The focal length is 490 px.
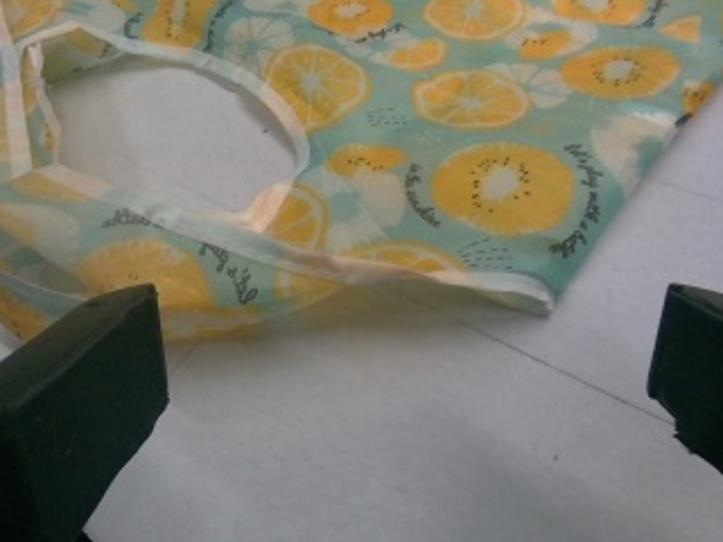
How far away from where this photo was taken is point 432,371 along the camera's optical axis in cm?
15.2

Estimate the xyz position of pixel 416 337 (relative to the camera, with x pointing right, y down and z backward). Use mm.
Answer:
(18, 21, -158)

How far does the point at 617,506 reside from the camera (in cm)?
12.8

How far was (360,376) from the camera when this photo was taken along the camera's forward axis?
153 millimetres

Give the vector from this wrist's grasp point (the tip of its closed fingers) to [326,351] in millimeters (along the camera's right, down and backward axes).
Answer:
(-20, 19, -46)

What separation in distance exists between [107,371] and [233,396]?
0.277ft

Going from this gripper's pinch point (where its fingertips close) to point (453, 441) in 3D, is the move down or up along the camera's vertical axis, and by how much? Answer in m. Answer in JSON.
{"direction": "down", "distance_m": 0.042}

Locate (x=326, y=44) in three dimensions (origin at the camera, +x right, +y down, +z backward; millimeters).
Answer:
(-16, -106, -228)

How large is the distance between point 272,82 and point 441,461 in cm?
17.4

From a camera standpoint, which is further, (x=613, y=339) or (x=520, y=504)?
(x=613, y=339)

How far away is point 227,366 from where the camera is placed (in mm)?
158

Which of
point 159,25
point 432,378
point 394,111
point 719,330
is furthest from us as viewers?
point 159,25

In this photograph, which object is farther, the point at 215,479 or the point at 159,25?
the point at 159,25

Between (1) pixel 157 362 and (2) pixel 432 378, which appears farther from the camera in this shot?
(2) pixel 432 378

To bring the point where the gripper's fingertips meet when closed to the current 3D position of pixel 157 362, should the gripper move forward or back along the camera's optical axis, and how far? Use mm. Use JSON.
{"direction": "back", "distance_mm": 26}

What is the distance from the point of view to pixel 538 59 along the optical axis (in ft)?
0.74

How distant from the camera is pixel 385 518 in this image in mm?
132

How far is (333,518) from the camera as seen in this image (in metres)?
0.13

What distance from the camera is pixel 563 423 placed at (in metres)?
0.14

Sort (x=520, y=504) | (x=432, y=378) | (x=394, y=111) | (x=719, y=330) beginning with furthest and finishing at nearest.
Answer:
(x=394, y=111) > (x=432, y=378) > (x=520, y=504) > (x=719, y=330)

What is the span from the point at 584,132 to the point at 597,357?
8.9 cm

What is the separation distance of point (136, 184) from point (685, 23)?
0.27 m

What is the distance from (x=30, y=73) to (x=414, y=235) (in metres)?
0.20

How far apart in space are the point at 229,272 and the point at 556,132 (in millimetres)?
134

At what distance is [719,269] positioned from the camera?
162 millimetres

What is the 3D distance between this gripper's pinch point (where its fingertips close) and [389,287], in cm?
5.6

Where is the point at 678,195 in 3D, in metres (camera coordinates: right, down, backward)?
(0.118, -0.028, -0.182)
